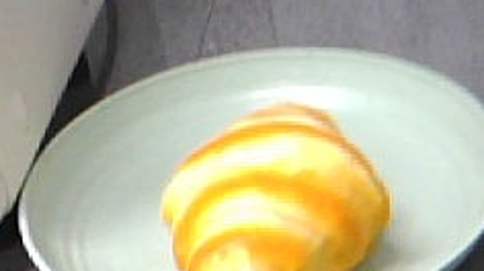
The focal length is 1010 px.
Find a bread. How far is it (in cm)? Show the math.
Location: (275, 208)
Edge pixels: (178, 269), (362, 153)
Apparent span = sqrt((362 - 178)^2 + (269 - 153)^2) = 218 px
Physical span: about 7.7 cm
Distance from the camera = focal length * physical span / apparent span = 1010 * 7.7 / 218 = 35.7 cm
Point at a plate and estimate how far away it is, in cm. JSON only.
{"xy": [93, 228], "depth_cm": 42.7}
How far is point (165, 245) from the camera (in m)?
0.415
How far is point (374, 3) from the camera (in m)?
0.564
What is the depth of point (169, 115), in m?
0.471
